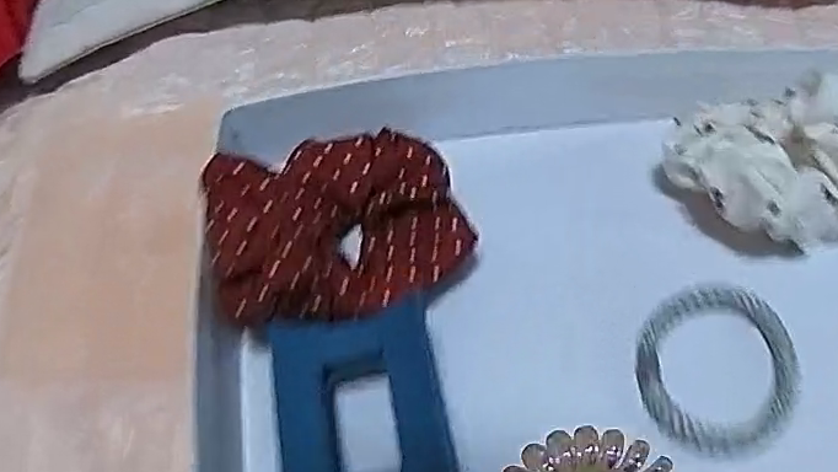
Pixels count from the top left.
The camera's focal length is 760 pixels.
To help someone find the blue rectangular hair clip located at (369,425), should I tell them to look right of the white spotted scrunchie located at (778,170) in the image?
Answer:
No.
If the robot grabbed the dark red dotted scrunchie located at (337,234) when it meant to grab the white spotted scrunchie located at (778,170), did it err to the right or left?
Answer:
Left.
